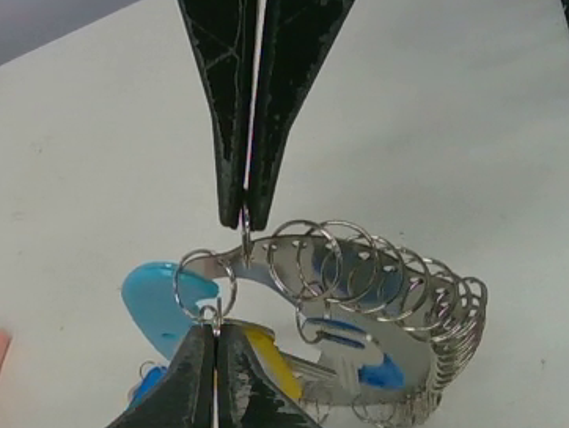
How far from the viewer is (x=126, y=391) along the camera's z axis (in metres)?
0.38

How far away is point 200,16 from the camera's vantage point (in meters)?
0.12

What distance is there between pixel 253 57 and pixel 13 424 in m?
0.37

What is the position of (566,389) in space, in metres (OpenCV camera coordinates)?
(0.124, 0.078, 0.277)

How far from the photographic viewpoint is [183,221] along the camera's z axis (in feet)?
1.45

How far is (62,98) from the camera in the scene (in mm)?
624

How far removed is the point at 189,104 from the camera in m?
0.52

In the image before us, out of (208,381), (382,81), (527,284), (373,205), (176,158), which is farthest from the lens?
(176,158)

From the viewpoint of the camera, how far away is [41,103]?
0.64 metres

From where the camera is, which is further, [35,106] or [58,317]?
[35,106]

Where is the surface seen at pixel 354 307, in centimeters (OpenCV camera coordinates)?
(1.9, 2.6, 16.7)

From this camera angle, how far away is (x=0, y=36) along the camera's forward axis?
0.78 meters

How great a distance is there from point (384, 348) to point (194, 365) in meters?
0.09

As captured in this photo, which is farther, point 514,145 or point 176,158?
point 176,158

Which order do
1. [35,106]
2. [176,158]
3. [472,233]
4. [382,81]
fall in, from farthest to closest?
[35,106] > [176,158] > [382,81] > [472,233]

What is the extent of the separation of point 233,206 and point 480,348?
18.8 cm

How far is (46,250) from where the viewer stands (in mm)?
495

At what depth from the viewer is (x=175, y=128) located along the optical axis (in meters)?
0.51

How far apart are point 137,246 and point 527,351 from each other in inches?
10.80

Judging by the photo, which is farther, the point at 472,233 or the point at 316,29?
the point at 472,233

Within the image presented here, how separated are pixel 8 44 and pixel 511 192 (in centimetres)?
69.5

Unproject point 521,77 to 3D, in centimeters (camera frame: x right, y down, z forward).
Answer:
(13.9, -8.0, 38.4)

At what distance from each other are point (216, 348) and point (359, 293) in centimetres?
5.1
